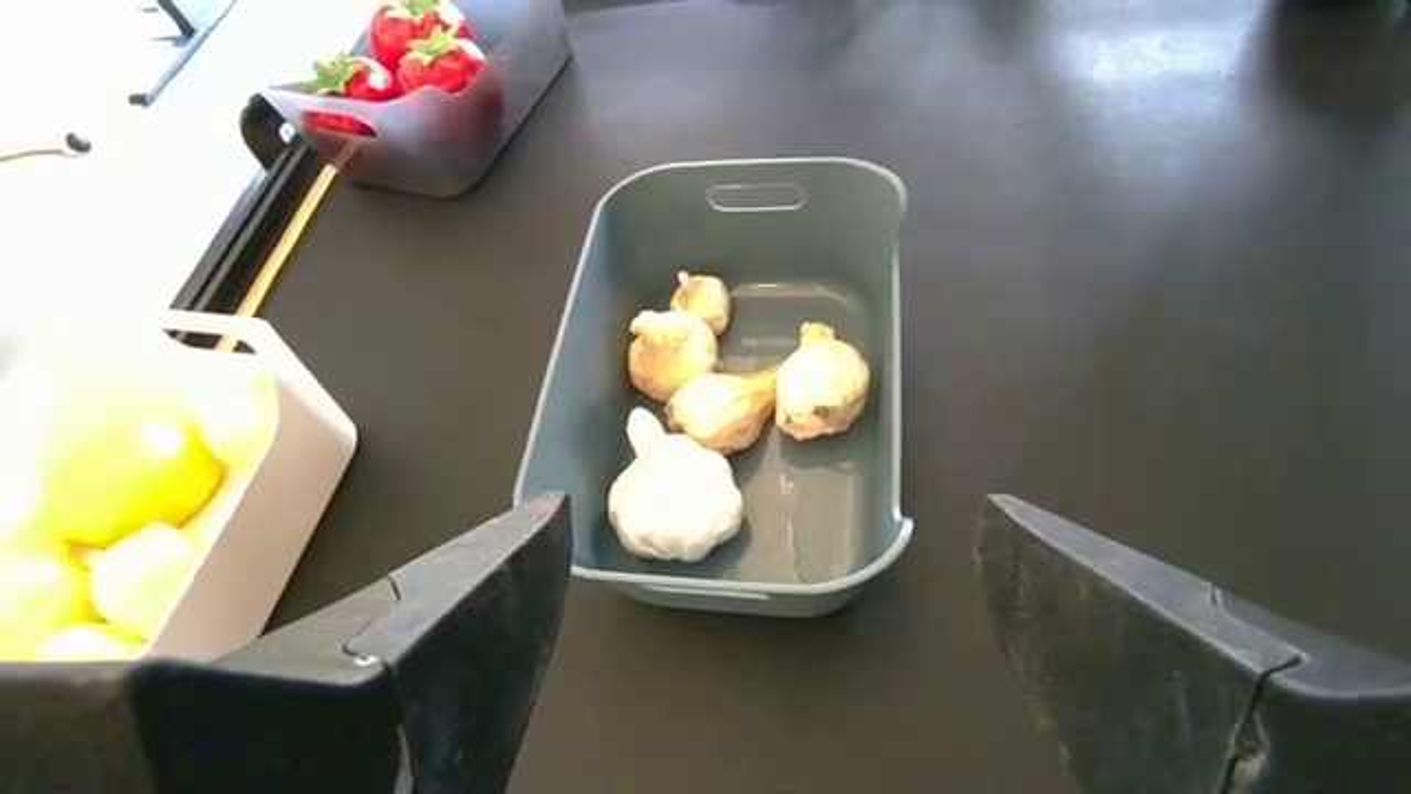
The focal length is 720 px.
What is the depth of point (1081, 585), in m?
0.08
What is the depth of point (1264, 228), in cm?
36.6
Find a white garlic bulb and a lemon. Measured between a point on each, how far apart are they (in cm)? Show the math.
White garlic bulb: pixel (821, 395), depth: about 31.9 cm
Lemon: pixel (144, 570), depth: about 32.6 cm
Difference in the image plane: about 32.1 cm
Depth difference = 32.6 - 31.9 = 0.7 cm
Distance = sqrt(difference in the image plane^2 + depth difference^2) = sqrt(32.1^2 + 0.7^2) = 32.1 cm
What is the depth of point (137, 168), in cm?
215.9
